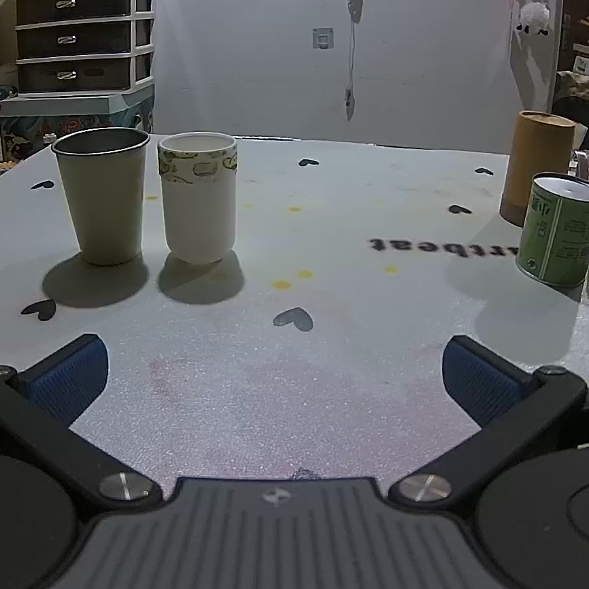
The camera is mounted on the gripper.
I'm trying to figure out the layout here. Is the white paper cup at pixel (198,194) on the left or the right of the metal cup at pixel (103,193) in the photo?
right

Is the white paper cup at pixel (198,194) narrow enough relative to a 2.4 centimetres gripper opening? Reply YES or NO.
NO

